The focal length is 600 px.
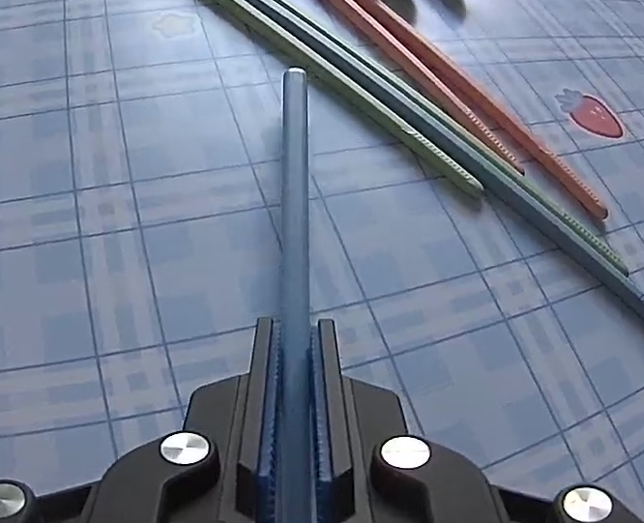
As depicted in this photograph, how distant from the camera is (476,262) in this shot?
0.16 meters

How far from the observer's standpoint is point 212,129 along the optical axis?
0.17 m

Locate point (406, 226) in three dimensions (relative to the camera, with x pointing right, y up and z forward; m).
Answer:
(0.024, 0.010, 0.168)

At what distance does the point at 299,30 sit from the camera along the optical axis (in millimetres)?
203

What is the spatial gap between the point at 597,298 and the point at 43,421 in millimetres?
152

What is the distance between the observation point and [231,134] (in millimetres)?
176

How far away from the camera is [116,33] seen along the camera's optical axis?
19.4cm

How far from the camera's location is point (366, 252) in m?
0.16

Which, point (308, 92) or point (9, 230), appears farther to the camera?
point (308, 92)

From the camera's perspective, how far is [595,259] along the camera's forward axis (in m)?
0.17

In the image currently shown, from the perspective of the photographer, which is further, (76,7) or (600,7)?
(600,7)

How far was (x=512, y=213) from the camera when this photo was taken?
0.18 metres

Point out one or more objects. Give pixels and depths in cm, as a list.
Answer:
- single blue chopstick (292, 197): 15.6 cm

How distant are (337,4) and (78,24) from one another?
10.2 cm

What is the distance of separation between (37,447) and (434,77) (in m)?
0.17

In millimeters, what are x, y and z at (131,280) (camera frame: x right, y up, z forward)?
(-47, -5, 143)

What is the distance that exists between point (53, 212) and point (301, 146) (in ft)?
0.24

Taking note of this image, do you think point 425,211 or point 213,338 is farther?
point 425,211
